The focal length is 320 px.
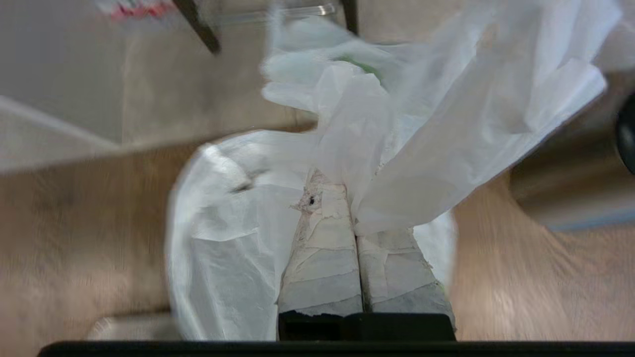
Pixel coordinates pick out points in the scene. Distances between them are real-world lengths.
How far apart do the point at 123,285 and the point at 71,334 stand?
174mm

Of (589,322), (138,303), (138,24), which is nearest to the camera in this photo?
(589,322)

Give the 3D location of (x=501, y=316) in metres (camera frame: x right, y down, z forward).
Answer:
(0.378, 0.283, 0.656)

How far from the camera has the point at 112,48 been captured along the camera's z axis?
0.906 meters

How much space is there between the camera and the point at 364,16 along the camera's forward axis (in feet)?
2.793

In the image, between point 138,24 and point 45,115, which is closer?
point 45,115

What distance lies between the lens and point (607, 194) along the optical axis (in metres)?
0.507

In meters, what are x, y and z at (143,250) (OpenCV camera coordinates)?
(-0.452, 0.182, 0.816)

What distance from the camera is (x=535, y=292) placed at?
2.151 feet

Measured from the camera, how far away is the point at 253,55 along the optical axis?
34.98 inches

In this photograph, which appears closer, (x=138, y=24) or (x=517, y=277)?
(x=517, y=277)

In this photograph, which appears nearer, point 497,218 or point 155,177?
point 497,218

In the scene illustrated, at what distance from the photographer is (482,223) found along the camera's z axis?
69.8 cm

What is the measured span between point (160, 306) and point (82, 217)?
0.343 meters

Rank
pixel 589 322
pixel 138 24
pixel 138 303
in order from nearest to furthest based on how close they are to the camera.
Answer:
pixel 589 322 < pixel 138 303 < pixel 138 24

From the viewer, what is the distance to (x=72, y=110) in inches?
29.72

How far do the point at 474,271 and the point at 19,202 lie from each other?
4.015 ft

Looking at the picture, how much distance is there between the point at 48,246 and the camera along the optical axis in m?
0.861

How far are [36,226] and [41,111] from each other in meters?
0.392

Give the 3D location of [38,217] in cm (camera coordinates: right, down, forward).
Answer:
(-78.8, 10.7, 88.7)

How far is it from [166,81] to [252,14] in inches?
12.42

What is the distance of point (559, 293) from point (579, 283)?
4.5cm

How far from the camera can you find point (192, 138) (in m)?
0.862
